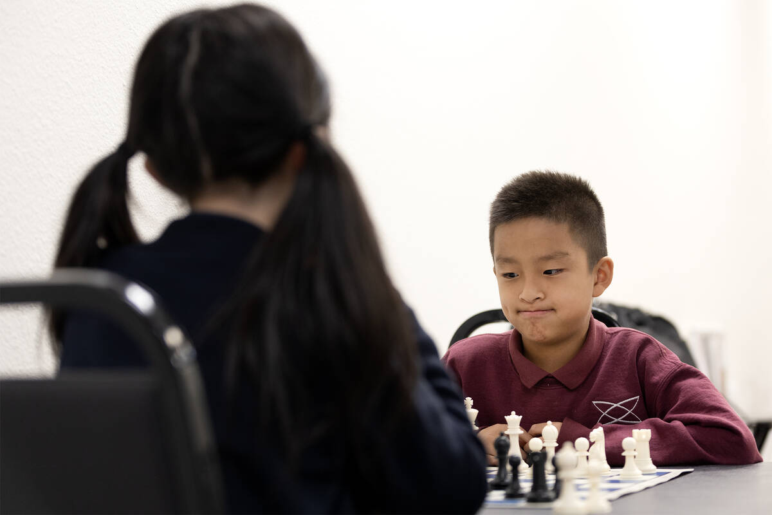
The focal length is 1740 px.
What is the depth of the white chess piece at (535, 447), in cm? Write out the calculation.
Endpoints: (541, 438), (544, 466)
Actual size ≈ 3.0 cm
Size in pixels = sqrt((544 - 541)^2 + (466 - 438)^2) = 28 px
Distance = focal length * actual size / size in pixels = 1740 * 3.0 / 28 = 186.4 cm
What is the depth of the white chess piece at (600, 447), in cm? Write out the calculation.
Endpoints: (597, 428), (604, 473)
Actual size ≈ 5.0 cm
Size in pixels = sqrt((604 - 597)^2 + (473 - 428)^2) = 46 px
Distance = focal length * actual size / size in pixels = 1740 * 5.0 / 46 = 189.1 cm
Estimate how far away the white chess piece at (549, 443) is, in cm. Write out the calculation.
Endpoints: (551, 421), (547, 472)
Actual size ≈ 5.6 cm
Size in pixels = sqrt((551 - 547)^2 + (472 - 421)^2) = 51 px
Distance = focal length * actual size / size in pixels = 1740 * 5.6 / 51 = 191.1 cm
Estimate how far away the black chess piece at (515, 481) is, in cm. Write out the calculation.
Endpoints: (514, 455), (514, 498)
Actual size ≈ 4.4 cm
Size in pixels = 498 - 455 = 43 px
Distance = focal length * actual size / size in pixels = 1740 * 4.4 / 43 = 178.0 cm
